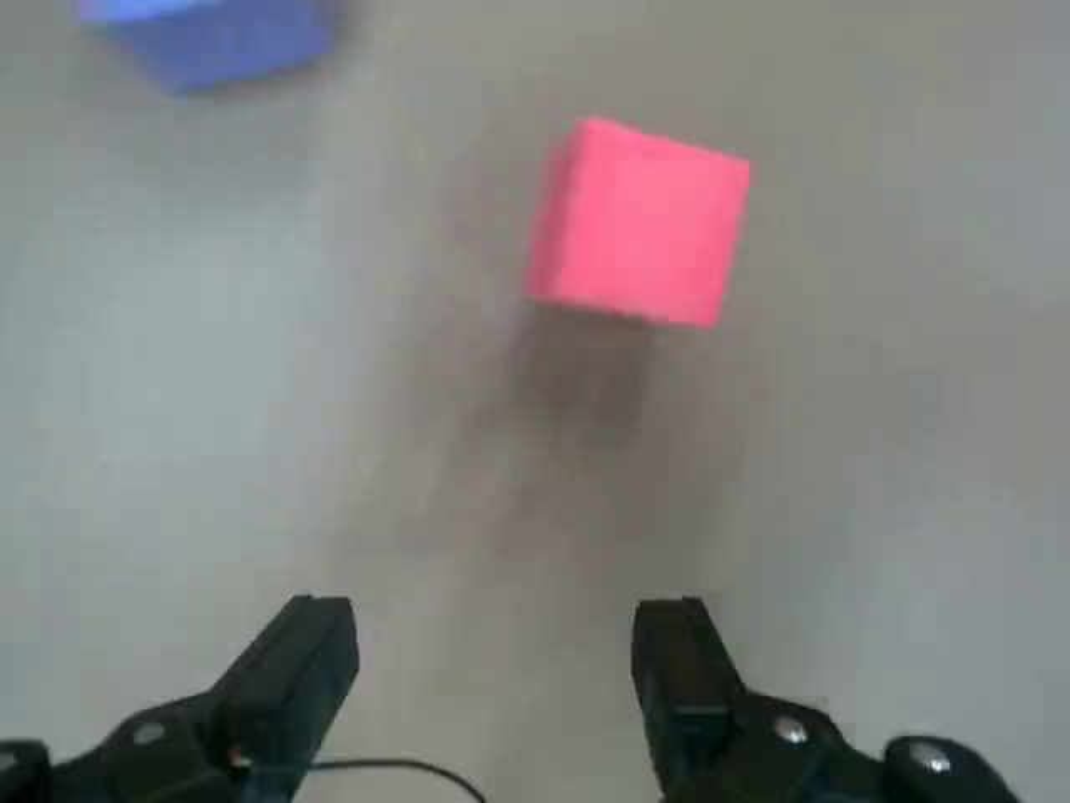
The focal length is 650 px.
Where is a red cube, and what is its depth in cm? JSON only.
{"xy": [639, 219], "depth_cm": 22.7}
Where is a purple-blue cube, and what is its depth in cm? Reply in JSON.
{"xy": [209, 37], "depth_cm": 20.5}
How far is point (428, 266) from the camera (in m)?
0.268
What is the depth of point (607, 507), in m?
0.303
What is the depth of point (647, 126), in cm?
28.1
